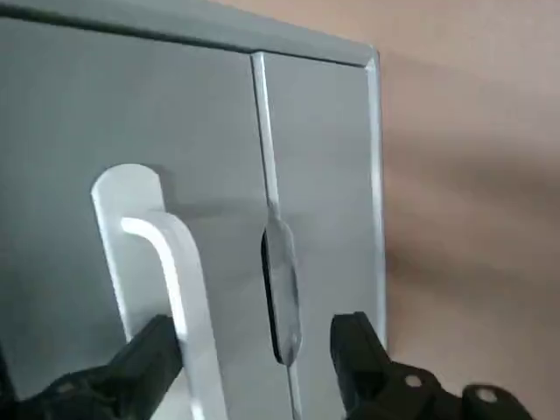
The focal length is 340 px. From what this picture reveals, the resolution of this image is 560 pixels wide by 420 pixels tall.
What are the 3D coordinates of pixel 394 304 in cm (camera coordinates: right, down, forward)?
(12.1, 9.9, 36.5)

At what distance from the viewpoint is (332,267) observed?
279 millimetres

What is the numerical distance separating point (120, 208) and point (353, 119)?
21.2cm

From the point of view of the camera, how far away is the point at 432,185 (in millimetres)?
310

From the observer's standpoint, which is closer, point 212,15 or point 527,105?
point 212,15

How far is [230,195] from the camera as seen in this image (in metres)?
0.189

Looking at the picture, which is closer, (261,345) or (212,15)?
(212,15)

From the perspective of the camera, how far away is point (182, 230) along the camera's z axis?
0.449 ft

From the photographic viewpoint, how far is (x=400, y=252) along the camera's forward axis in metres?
0.346

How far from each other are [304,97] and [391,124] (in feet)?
0.406

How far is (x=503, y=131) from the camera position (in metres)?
0.267

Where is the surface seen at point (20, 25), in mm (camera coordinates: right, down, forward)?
(-86, -62, 111)

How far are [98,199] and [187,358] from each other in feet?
0.238

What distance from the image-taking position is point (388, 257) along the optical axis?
35.6 cm

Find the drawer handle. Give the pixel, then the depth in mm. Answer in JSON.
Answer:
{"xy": [166, 262], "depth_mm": 131}

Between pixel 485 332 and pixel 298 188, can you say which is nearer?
pixel 298 188

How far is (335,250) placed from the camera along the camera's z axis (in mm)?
280

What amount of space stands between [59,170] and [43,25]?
0.162 feet
